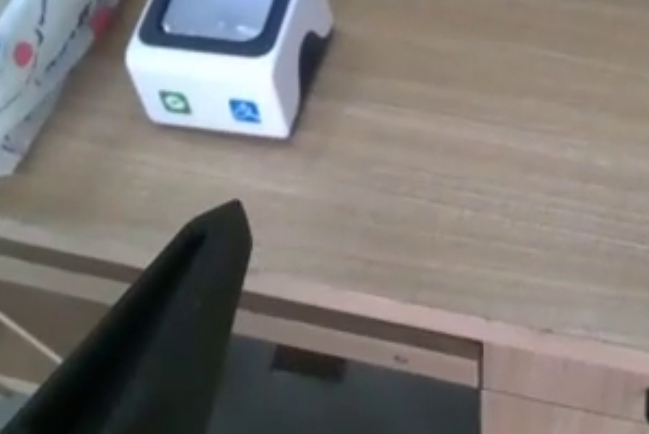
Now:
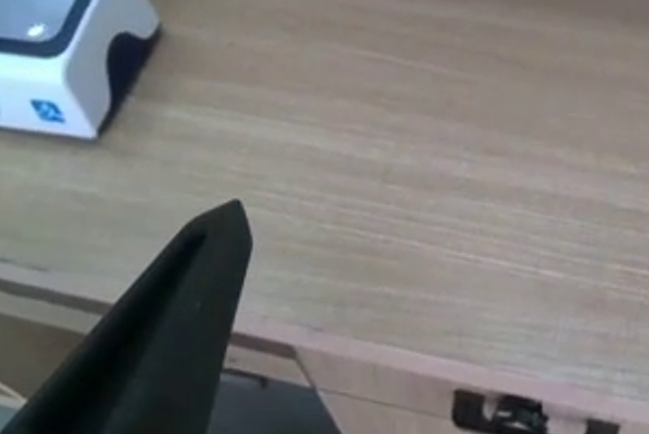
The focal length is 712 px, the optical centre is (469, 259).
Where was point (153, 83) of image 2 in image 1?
[334, 83]
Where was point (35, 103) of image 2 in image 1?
[233, 103]
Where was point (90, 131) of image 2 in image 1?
[283, 132]
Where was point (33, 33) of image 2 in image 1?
[236, 33]
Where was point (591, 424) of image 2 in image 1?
out of view
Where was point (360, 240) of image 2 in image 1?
[571, 240]
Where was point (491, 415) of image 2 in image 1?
out of view
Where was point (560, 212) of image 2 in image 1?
out of view
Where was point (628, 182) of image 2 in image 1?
out of view
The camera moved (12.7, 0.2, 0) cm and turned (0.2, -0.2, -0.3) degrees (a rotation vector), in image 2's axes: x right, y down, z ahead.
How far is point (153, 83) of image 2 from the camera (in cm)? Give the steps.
In image 1: (334, 83)
Lens distortion: small
With the camera's turn undone = (334, 83) rotated by (-0.2, 0.2, 0.3) degrees = (338, 85)
Parallax in x = 338 - 153 = 185 px
Pixels from centre = 338 - 469 = -131 px
Depth = (focal length * move right - pixels from centre * move ahead) / parallax = (712 * 12.7 - (-131) * 0) / 185 = (9042.4 - 0) / 185 = 9042.4 / 185 = 48.9 cm
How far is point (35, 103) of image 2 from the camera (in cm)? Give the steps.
In image 1: (233, 103)
Lens distortion: small
With the camera's turn undone = (233, 103) rotated by (-0.2, 0.2, 0.3) degrees = (237, 105)
Parallax in x = 237 - 35 = 202 px
Pixels from centre = 237 - 469 = -232 px
Depth = (focal length * move right - pixels from centre * move ahead) / parallax = (712 * 12.7 - (-232) * 0) / 202 = (9042.4 - 0) / 202 = 9042.4 / 202 = 44.8 cm
